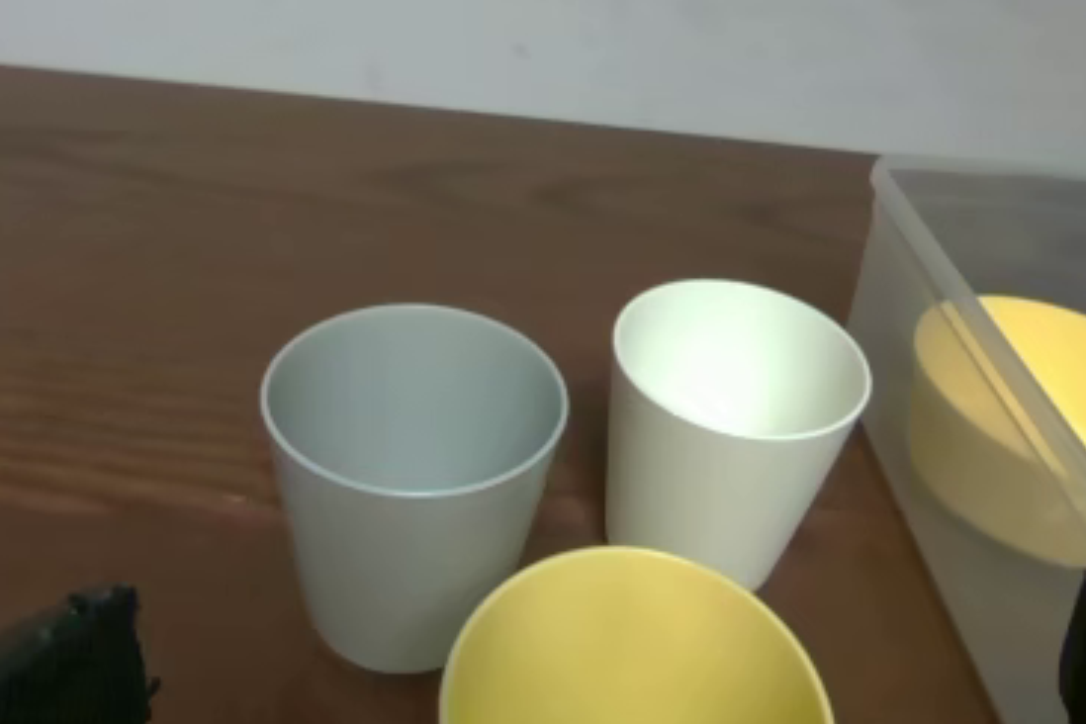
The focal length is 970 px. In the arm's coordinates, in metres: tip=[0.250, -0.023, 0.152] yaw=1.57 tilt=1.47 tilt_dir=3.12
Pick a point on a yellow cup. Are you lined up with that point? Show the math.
Yellow cup: pixel (633, 704)
Going straight down, the gripper lands: below the picture
Offset right in the picture ≈ 0.031 m
Offset up in the picture ≈ 0.077 m
Picture right, in the arm's axes = (cos(yaw), sin(yaw)) = (cos(1.57), sin(1.57)) = (0.001, 1.000)
Picture up, in the arm's axes = (-sin(yaw), cos(yaw)) = (-1.000, 0.001)
Move = offset right × picture right + offset up × picture up = 0.031 × (0.001, 1.000) + 0.077 × (-1.000, 0.001) = (-0.077, 0.031) m
New position = tip + move = (0.250, -0.023) + (-0.077, 0.031) = (0.173, 0.008) m
Length of the move = √((-0.077)² + 0.031²) = 0.083 m
Lined up (within 0.02 m)? 0.083 ≥ 0.02, so no
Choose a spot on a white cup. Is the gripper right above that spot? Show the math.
White cup: pixel (740, 369)
Going straight down, the gripper lands: below the picture
Offset right in the picture ≈ 0.069 m
Offset up in the picture ≈ 0.195 m
Picture right, in the arm's axes = (cos(yaw), sin(yaw)) = (cos(1.57), sin(1.57)) = (0.001, 1.000)
Picture up, in the arm's axes = (-sin(yaw), cos(yaw)) = (-1.000, 0.001)
Move = offset right × picture right + offset up × picture up = 0.069 × (0.001, 1.000) + 0.195 × (-1.000, 0.001) = (-0.195, 0.069) m
New position = tip + move = (0.250, -0.023) + (-0.195, 0.069) = (0.055, 0.046) m
Length of the move = √((-0.195)² + 0.069²) = 0.207 m
Lined up (within 0.02 m)? 0.207 ≥ 0.02, so no
